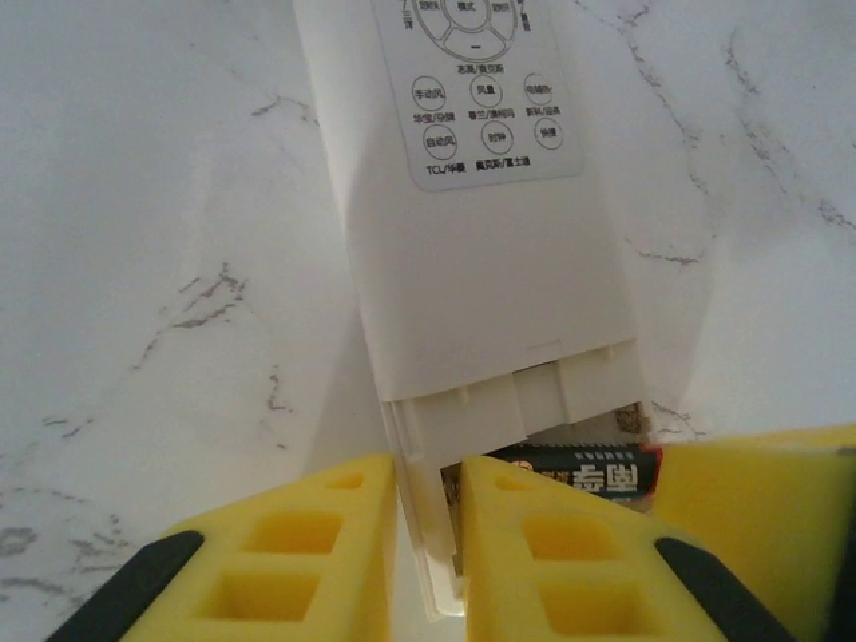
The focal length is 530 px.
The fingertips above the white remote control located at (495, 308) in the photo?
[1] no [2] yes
1
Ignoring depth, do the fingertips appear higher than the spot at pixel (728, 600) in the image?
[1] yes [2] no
1
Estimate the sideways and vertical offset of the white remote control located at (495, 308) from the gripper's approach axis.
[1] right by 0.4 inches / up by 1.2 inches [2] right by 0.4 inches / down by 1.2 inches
1
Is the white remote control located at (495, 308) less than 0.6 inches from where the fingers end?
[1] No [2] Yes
1
